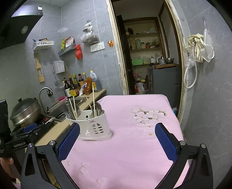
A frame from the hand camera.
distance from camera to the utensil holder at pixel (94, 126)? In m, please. 0.336 m or so.
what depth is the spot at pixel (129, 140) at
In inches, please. Close to 13.3 in.
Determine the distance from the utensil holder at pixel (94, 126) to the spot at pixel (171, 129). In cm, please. Looks like 33.4 cm.
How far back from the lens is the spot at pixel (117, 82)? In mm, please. It's roughly 1010 mm from the lens.
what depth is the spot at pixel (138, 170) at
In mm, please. 194 mm.
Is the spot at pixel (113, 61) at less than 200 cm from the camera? yes
